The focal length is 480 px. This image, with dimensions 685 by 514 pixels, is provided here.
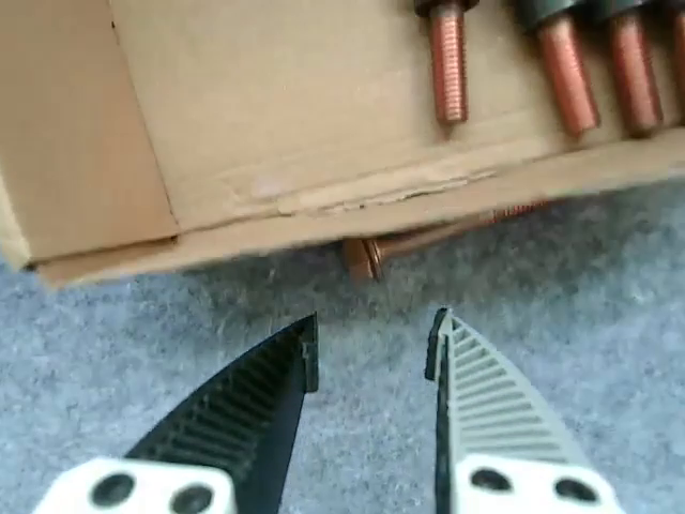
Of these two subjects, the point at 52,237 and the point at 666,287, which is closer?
the point at 52,237

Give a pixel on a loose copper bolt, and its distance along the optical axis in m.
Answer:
[428,235], 0.139 m

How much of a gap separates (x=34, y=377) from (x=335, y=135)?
0.12 meters

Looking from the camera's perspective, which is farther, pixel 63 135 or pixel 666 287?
pixel 666 287

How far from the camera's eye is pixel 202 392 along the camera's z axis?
96 millimetres

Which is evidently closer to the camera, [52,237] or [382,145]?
[52,237]

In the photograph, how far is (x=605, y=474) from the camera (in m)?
0.15

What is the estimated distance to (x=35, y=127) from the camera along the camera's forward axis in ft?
0.33

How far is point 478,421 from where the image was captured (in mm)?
89

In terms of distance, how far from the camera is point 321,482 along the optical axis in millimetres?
158

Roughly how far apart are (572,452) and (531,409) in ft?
0.04

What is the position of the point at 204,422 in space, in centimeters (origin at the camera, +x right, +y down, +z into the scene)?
(-2.5, 3.0, 8.9)

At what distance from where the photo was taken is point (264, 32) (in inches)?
5.61

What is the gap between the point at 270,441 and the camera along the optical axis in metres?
0.09

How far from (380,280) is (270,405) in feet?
0.21

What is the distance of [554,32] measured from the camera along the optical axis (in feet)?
0.42

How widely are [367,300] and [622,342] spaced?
0.260 feet

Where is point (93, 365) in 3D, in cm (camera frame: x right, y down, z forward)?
(-7.9, 3.5, 15.5)
